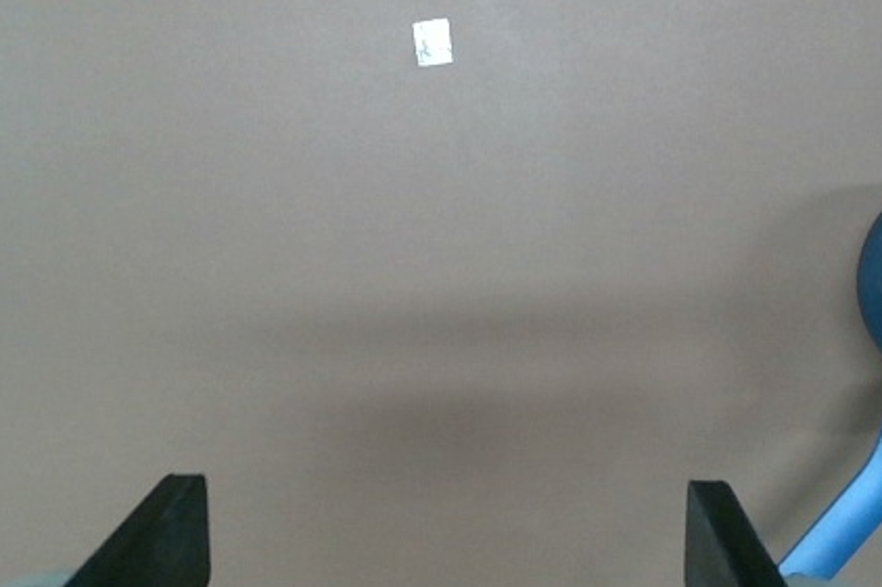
Work out whether, in its camera frame, the gripper shifts up or down to point straight at the small white scrap at pixel (433,34).

Up

how far forward along the gripper's axis is the small white scrap at pixel (433,34) relative to the finger tips
Measure in inches.

16.2 in

Do I correct left or right to get aligned with the small white scrap at pixel (433,34)?

Left

